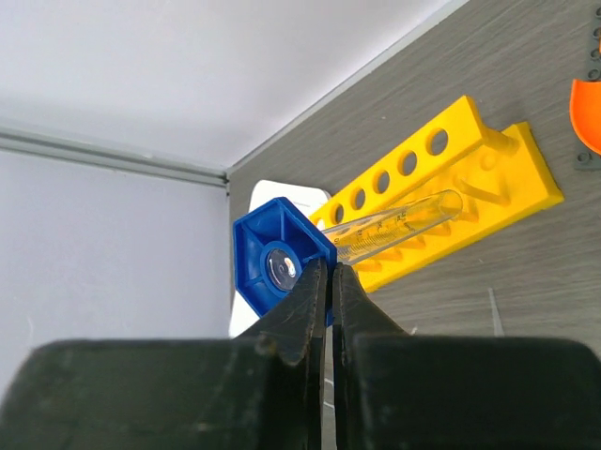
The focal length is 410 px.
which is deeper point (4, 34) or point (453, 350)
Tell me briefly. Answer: point (4, 34)
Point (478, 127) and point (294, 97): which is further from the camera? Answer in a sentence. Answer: Point (294, 97) is the farther one.
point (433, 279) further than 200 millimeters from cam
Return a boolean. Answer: true
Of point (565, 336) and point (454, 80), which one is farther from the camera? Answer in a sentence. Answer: It's point (454, 80).
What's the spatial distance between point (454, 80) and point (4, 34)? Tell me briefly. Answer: Roughly 505 millimeters in a straight line.
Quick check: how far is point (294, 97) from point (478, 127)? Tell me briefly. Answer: Just about 386 millimeters.
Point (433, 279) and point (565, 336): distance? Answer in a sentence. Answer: I get 132 millimeters.
